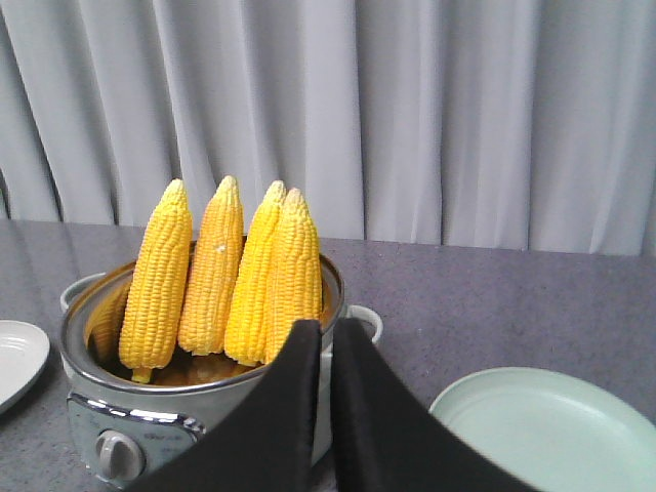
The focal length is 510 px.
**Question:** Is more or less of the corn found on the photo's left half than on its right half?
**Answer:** more

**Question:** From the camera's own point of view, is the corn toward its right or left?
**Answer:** left

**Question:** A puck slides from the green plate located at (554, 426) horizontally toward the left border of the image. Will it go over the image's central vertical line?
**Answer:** yes

